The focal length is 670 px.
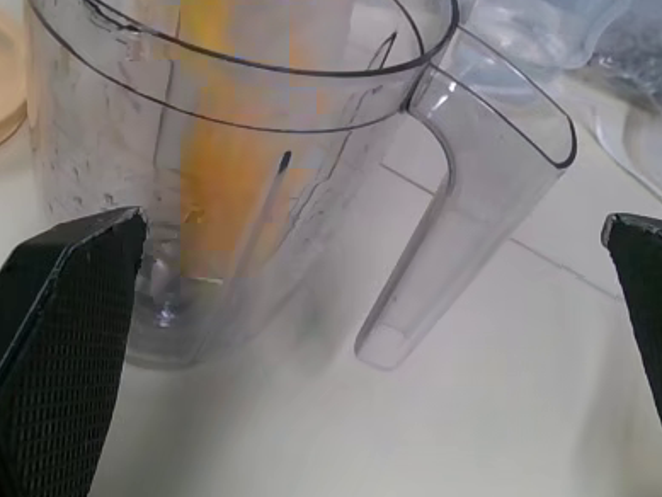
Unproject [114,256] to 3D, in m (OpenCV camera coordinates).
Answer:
(-0.028, 0.001, 0.087)

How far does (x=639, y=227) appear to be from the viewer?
97mm

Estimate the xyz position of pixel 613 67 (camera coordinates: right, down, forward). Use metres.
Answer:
(0.233, -0.150, 0.558)

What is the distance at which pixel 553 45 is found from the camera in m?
0.507

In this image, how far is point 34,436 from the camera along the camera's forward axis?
0.209 feet

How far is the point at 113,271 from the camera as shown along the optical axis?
0.281 ft

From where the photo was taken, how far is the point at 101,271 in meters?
0.081

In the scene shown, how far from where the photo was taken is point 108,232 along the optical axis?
0.278ft

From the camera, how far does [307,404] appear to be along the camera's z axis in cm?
30.9

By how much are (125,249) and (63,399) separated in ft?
0.087

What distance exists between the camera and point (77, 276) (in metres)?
0.073

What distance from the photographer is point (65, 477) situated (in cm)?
7.0

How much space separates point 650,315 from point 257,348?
240mm

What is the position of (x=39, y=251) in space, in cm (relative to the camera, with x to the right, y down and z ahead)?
(-3.3, 0.0, 7.3)
